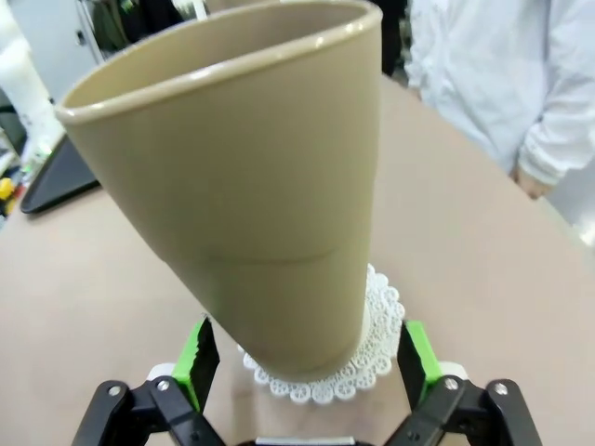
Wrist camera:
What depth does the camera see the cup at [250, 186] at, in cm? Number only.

6.2

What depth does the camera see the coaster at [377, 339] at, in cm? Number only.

17.5

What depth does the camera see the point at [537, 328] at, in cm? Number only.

15.4

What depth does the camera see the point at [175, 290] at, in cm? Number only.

22.6

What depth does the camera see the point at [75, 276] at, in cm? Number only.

25.7

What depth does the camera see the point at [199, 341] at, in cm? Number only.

11.8

